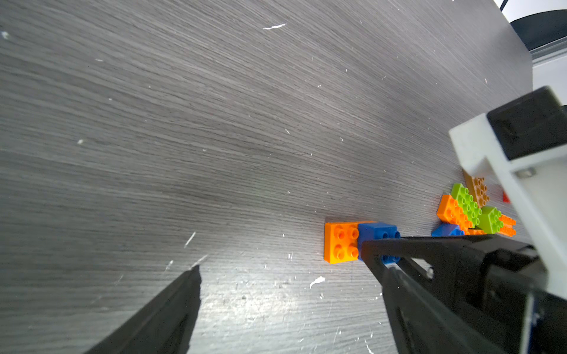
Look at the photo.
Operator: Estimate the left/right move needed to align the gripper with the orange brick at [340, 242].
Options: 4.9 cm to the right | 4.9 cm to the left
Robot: 4.9 cm to the right
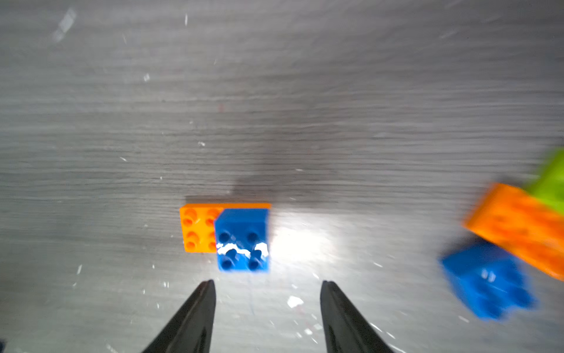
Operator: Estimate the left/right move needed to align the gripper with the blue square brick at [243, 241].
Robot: 1.9 cm to the left
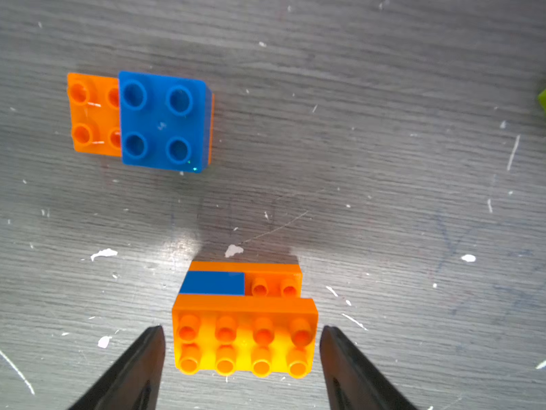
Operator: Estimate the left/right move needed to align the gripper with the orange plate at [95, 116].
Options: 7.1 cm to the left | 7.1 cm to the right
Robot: 7.1 cm to the left
